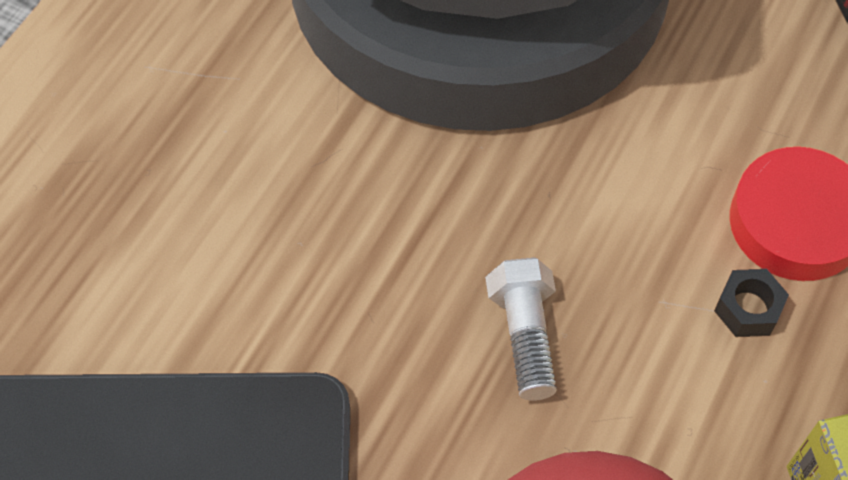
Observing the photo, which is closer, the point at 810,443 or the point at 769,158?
the point at 810,443

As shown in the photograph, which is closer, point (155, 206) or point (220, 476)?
point (220, 476)

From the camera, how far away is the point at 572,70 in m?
0.437

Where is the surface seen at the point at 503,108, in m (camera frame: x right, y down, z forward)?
(0.027, -0.044, 0.446)

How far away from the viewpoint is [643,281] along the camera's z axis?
43.3cm

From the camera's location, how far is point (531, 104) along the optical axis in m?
0.446

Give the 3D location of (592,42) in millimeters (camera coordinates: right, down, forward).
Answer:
(56, -65, 437)

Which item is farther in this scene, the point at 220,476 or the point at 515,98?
the point at 515,98

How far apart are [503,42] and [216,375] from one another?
14.3 cm

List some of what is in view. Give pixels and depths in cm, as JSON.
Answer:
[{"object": "nut", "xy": [757, 287], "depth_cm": 42.6}]

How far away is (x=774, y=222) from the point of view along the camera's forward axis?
1.408 ft

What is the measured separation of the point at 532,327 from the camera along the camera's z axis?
0.409 m

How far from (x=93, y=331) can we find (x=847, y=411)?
9.45 inches

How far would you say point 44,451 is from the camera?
15.64 inches

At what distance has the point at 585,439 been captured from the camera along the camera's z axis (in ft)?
1.335

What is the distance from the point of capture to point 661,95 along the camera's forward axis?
469 millimetres

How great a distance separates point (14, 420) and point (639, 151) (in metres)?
0.224

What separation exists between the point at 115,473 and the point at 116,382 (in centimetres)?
2.9
